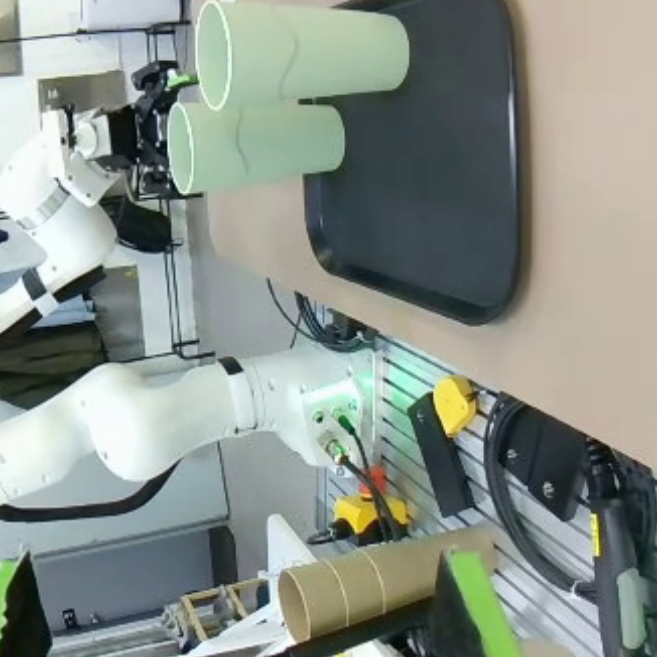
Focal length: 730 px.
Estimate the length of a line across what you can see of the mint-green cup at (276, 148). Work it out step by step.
Actual span ≈ 17.0 cm
Edges: (168, 148), (343, 148)
Apparent span = 343 - 168 = 175 px
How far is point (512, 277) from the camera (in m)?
0.467
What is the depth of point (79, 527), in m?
4.608
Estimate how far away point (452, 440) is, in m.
0.844
